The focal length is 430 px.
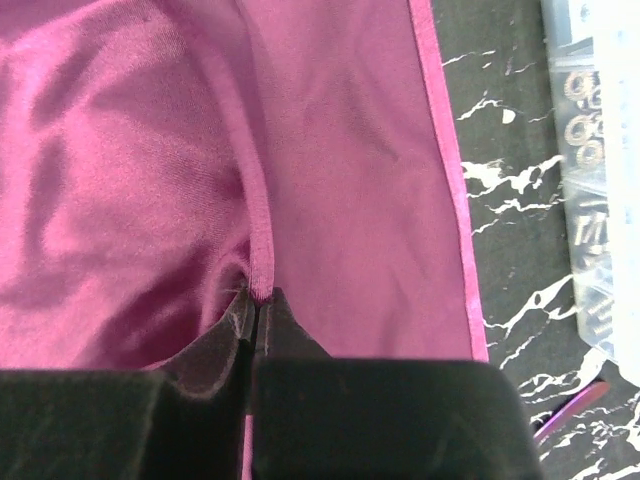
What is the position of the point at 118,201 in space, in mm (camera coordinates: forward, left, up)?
(164, 79, 15)

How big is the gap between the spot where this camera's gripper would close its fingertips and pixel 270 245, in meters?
0.021

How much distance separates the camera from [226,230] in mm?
175

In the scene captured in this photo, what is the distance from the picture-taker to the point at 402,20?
169 mm

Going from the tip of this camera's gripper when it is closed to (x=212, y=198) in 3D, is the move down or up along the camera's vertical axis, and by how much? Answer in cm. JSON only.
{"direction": "up", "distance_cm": 3.6}

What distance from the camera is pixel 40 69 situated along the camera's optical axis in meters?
0.143

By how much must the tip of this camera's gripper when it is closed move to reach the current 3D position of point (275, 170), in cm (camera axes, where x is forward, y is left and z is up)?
(2.7, -0.3, 4.7)

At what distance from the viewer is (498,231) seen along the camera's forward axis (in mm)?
212

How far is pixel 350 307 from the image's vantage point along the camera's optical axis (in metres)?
0.203

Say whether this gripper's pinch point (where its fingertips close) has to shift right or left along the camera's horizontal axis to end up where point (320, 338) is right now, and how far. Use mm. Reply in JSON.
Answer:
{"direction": "right", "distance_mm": 21}

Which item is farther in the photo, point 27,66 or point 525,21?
point 525,21

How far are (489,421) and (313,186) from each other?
6.12 inches

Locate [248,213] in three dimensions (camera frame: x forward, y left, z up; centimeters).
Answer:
(17.5, 2.9, 1.1)

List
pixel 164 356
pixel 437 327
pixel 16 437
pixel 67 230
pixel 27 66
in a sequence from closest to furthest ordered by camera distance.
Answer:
pixel 16 437
pixel 27 66
pixel 67 230
pixel 164 356
pixel 437 327

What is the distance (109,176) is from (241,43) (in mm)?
71

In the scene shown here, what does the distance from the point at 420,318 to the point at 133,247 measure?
137 mm

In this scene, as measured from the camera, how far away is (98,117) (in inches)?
6.04

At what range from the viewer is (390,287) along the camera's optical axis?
20.6 cm

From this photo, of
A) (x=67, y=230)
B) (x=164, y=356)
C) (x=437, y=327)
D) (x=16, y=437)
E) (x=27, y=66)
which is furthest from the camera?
(x=437, y=327)

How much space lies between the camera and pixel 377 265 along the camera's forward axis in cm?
20.1

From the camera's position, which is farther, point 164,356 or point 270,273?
point 164,356

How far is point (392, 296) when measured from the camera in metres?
0.208

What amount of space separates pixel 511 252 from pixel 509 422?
203 millimetres

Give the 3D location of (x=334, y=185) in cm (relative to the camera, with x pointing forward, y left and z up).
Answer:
(18.5, -0.6, 2.3)

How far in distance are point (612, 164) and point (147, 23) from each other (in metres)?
0.182

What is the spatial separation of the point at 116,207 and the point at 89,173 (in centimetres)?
1.6

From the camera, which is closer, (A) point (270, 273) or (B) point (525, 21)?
(A) point (270, 273)
